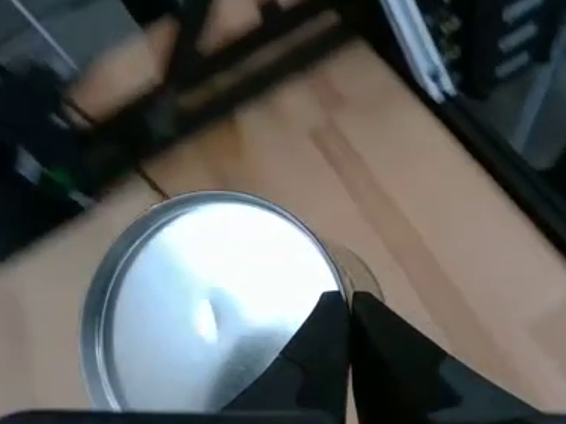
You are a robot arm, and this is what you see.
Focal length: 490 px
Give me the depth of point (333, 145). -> Roughly 422 millimeters.
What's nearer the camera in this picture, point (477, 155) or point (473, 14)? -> Point (477, 155) is closer to the camera.
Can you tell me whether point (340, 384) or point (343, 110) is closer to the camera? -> It looks like point (340, 384) is nearer.
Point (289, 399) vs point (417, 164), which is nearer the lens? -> Going with point (289, 399).
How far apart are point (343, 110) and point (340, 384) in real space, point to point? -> Just about 392 millimeters.
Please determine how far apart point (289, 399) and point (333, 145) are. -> About 373 millimeters apart.
